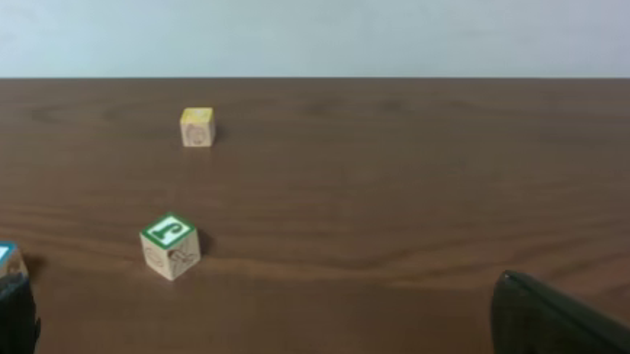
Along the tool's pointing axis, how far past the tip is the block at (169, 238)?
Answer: 198 mm
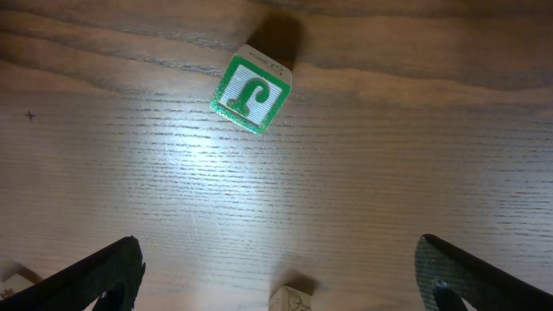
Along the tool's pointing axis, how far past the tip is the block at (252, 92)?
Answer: 57 mm
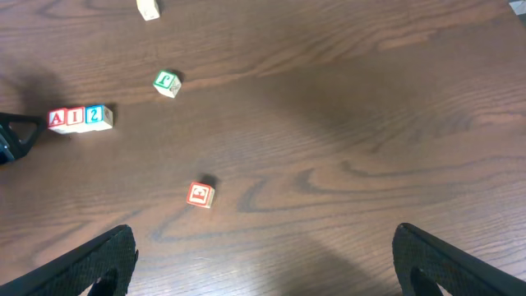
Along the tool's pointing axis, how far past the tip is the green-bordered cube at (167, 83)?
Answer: 368 mm
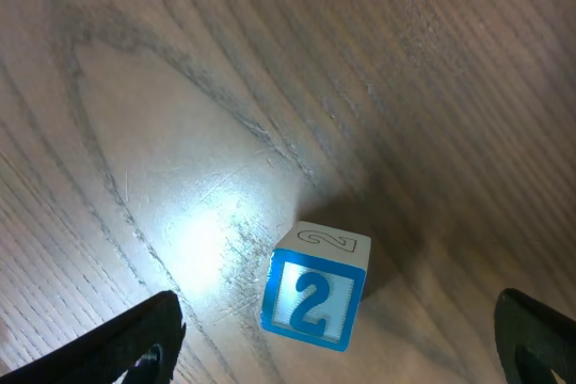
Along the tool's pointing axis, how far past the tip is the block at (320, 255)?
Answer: 15 mm
